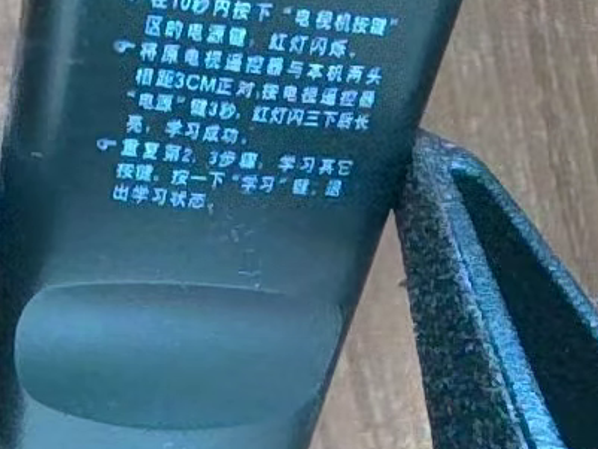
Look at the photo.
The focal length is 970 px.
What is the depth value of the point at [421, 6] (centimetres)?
Estimated at 10.8 centimeters.

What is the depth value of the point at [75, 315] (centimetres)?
Estimated at 11.3 centimeters.

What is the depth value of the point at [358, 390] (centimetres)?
Estimated at 18.5 centimeters.

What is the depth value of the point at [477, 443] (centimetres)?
Estimated at 9.2 centimeters.

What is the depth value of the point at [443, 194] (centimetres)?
Estimated at 10.8 centimeters.

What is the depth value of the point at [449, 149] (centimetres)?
Estimated at 11.9 centimeters.

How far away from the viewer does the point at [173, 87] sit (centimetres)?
Roughly 10.4 centimeters.

